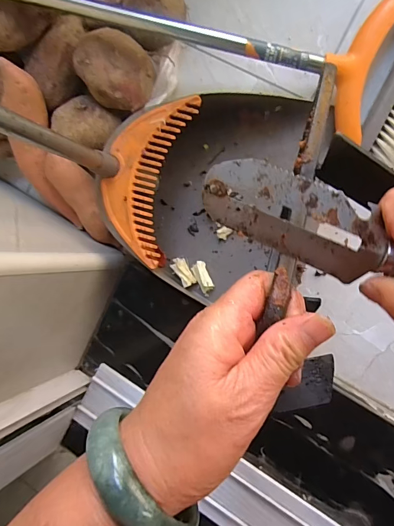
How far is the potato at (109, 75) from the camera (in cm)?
44.0
